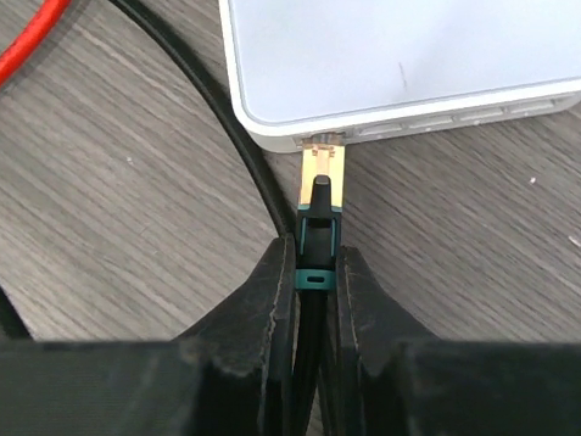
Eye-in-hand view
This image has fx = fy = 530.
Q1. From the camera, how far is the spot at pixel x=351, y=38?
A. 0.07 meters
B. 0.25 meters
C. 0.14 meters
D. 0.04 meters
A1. C. 0.14 meters

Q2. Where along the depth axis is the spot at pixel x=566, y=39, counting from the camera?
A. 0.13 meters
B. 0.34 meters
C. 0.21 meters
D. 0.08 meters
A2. A. 0.13 meters

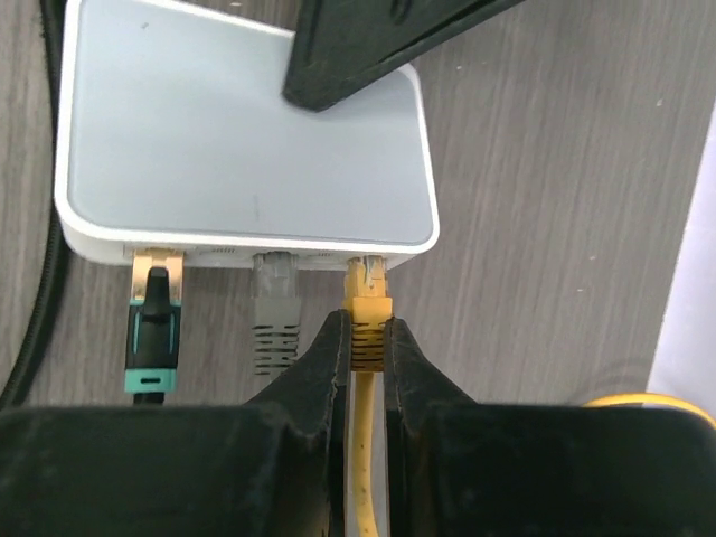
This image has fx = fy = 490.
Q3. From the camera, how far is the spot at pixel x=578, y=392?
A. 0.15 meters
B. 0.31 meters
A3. B. 0.31 meters

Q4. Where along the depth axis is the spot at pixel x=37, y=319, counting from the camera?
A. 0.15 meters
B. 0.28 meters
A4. A. 0.15 meters

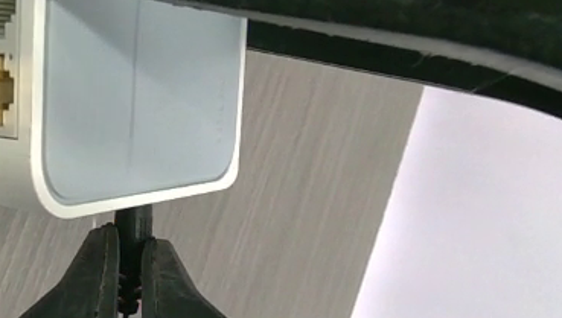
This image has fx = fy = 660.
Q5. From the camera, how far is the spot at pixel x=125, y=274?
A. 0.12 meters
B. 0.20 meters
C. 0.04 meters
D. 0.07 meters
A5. A. 0.12 meters

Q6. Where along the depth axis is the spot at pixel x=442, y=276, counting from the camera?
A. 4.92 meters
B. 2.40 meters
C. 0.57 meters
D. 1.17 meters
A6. C. 0.57 meters

